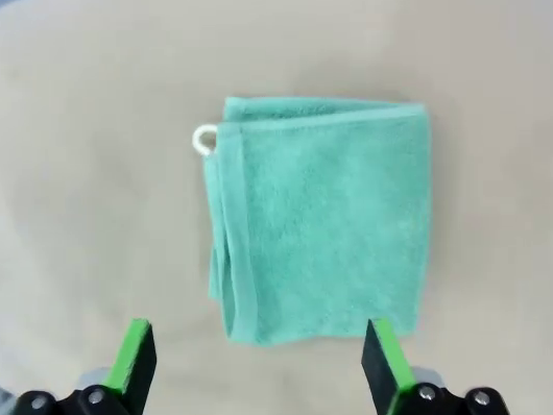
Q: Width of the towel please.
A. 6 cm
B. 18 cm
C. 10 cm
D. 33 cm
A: B
